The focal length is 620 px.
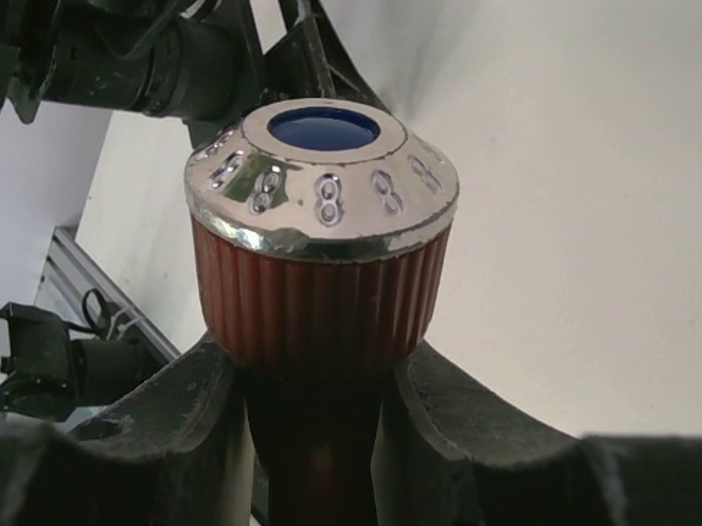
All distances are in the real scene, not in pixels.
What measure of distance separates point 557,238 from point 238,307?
266 millimetres

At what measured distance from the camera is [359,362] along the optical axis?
3.79 inches

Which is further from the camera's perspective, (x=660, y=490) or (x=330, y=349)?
(x=330, y=349)

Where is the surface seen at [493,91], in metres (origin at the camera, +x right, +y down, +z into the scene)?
(0.083, -0.100, 0.363)

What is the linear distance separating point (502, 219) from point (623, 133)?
0.250 ft

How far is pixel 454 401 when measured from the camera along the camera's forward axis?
3.44 inches

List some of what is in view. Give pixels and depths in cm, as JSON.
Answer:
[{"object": "knob", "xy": [323, 173], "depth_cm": 8.8}]

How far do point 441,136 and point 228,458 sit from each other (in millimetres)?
330

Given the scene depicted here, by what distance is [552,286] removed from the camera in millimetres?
326

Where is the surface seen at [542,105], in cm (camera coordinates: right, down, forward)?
(10.4, -8.6, 34.0)

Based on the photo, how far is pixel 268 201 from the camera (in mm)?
86

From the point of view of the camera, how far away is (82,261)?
0.728 metres

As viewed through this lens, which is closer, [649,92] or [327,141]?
[327,141]

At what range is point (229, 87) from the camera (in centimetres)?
34.6

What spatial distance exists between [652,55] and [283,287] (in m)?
0.286

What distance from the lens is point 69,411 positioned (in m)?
0.524

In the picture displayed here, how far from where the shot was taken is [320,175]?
0.087 meters
